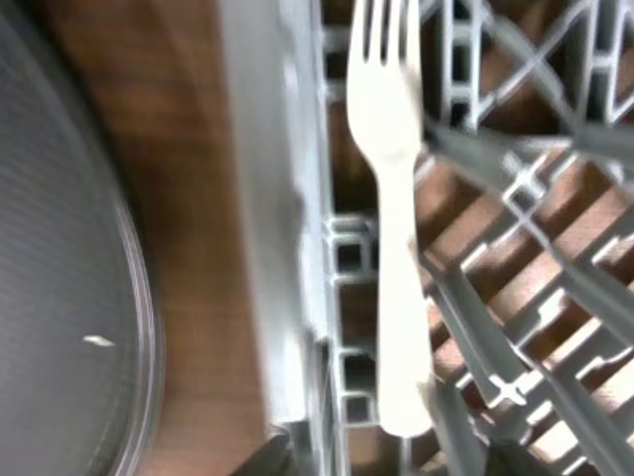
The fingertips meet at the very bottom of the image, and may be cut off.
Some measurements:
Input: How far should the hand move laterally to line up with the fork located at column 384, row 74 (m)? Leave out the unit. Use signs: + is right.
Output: -0.003
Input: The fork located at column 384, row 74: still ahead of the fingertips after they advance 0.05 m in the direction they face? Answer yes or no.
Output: Yes
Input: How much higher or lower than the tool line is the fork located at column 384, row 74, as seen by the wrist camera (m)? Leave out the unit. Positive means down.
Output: -0.061
